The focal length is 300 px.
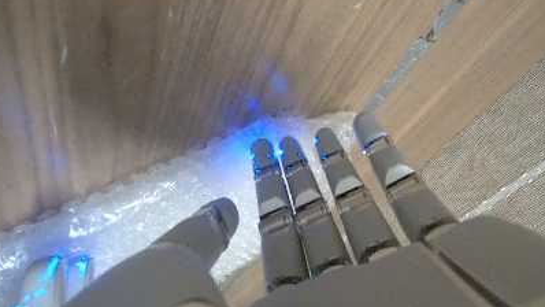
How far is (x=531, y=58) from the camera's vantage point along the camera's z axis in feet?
1.086

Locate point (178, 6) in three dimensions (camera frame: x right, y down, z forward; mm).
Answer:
(-30, -44, 111)

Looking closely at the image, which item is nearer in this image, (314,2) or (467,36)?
(314,2)

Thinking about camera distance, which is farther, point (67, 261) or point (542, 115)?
point (542, 115)

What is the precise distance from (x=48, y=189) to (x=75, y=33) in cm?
7.3

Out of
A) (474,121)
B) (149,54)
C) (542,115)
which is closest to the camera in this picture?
(149,54)

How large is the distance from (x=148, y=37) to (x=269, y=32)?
0.156ft

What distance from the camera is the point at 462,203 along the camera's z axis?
0.431m

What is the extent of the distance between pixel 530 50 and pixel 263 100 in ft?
1.052

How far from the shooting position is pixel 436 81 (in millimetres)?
254

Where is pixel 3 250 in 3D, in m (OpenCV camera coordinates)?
(-0.119, 0.041, 0.145)

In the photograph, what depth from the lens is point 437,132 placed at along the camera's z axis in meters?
0.366

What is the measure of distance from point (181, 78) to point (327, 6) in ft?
0.227

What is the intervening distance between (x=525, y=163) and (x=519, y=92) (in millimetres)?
85

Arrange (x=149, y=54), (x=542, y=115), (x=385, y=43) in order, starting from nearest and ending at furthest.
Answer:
(x=149, y=54) < (x=385, y=43) < (x=542, y=115)

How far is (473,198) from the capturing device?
41.8cm

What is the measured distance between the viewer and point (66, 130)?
0.126 metres

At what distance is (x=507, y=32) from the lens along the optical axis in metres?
0.252

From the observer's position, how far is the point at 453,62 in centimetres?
24.3

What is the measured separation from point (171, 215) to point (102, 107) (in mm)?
61

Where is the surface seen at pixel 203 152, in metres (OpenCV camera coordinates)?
(-0.036, 0.001, 0.167)

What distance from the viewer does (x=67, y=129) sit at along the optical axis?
126mm

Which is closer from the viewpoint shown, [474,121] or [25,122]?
[25,122]
